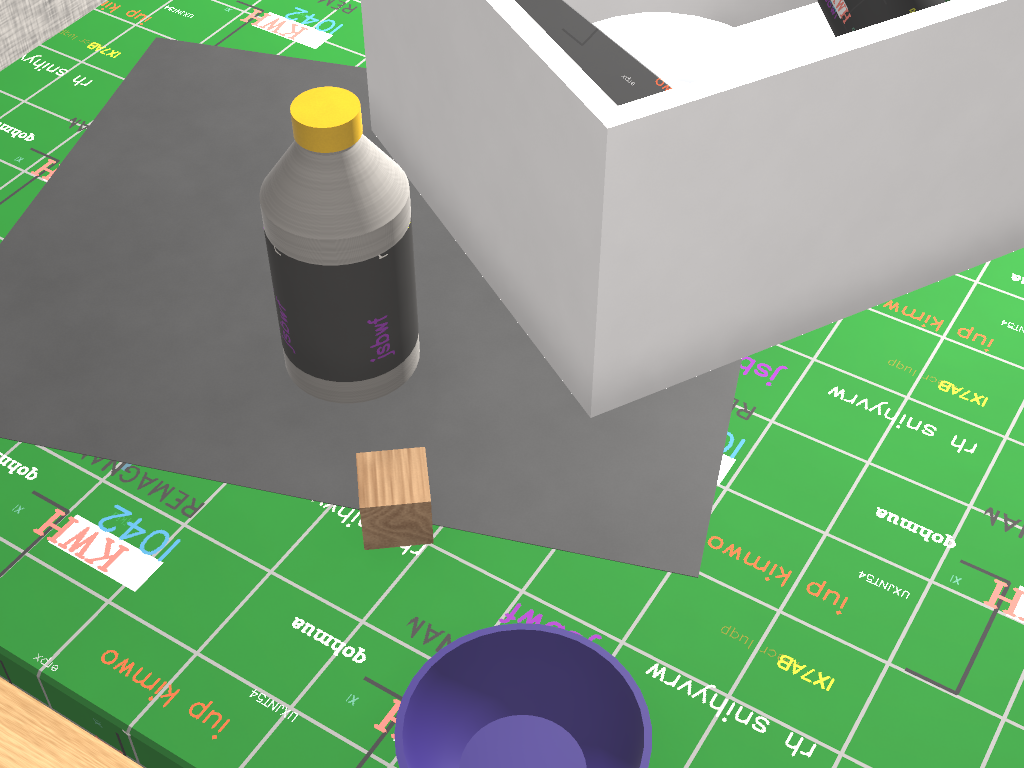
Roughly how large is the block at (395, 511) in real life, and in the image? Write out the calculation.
Real span ≈ 4.3 cm
Edge pixels: (390, 450), (399, 546)
Apparent span = √((399 - 390)² + (546 - 450)²) = 96 px
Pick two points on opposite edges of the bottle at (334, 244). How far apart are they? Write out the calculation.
Real span ≈ 6.6 cm
Edge pixels: (267, 250), (412, 239)
Apparent span = √((412 - 267)² + (250 - 239)²) = 145 px
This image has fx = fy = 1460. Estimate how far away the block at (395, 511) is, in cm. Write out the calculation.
Depth = focal length × real span / apparent span = 1460 × 4.3 / 96 = 65.4 cm
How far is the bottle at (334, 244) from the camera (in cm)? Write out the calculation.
Depth = focal length × real span / apparent span = 1460 × 6.6 / 145 = 66.5 cm
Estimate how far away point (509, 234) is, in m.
0.72
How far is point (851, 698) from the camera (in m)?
0.59
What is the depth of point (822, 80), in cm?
62.1
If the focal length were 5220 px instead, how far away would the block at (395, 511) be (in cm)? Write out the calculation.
Depth = focal length × real span / apparent span = 5220 × 4.3 / 96 = 233.8 cm
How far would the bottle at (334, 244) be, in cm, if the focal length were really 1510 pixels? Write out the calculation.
Depth = focal length × real span / apparent span = 1510 × 6.6 / 145 = 68.7 cm
